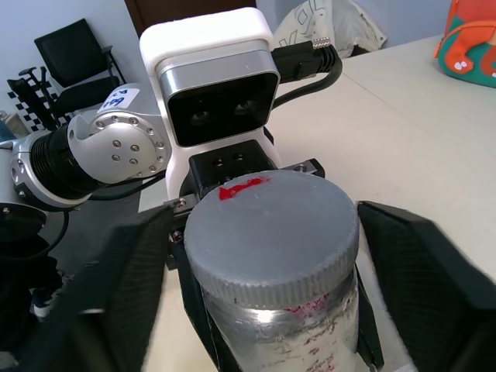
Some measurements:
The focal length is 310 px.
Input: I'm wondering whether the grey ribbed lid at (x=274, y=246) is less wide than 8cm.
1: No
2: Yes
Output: 2
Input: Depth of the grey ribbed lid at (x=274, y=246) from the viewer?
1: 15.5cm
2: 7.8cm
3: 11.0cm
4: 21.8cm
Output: 2
